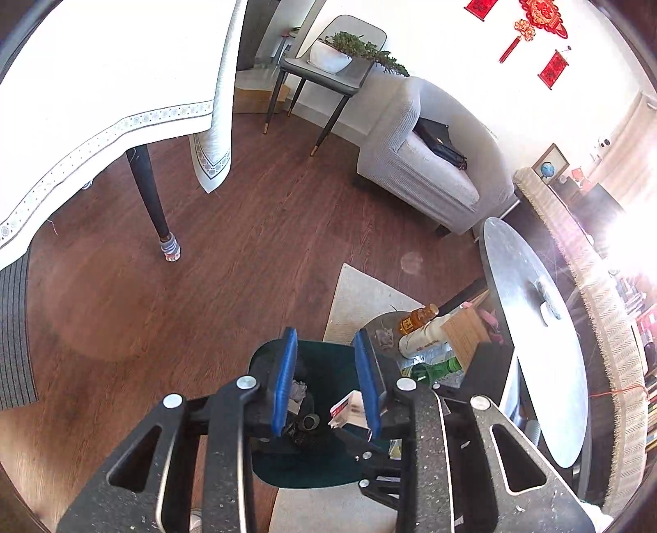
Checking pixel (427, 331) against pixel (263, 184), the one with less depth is pixel (427, 331).
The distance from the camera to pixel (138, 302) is 0.52 m.
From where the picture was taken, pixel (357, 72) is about 1.08 m away.
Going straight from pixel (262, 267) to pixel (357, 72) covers 1.21 m.
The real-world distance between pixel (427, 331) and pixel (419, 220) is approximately 0.95 m.
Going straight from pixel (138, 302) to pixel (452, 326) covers 0.71 m.
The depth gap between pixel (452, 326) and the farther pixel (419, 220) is 0.95 m.
